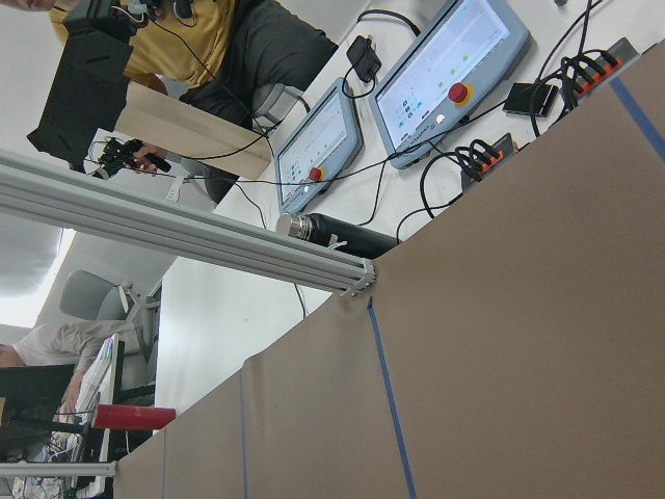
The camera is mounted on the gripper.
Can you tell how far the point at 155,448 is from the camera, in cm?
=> 123.6 cm
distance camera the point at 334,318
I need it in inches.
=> 29.9 in
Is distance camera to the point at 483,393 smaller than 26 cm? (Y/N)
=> N
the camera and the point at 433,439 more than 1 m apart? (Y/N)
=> N
